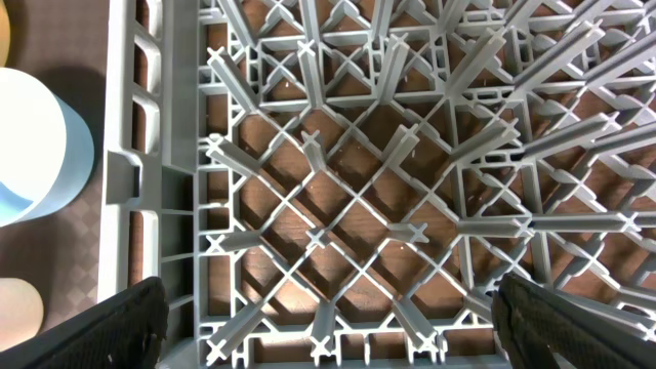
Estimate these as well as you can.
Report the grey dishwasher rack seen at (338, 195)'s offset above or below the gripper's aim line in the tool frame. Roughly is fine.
You'd move 4 cm down.
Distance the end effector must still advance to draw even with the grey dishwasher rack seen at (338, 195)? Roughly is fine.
Something like 16 cm.
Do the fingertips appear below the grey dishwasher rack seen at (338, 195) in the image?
Yes.
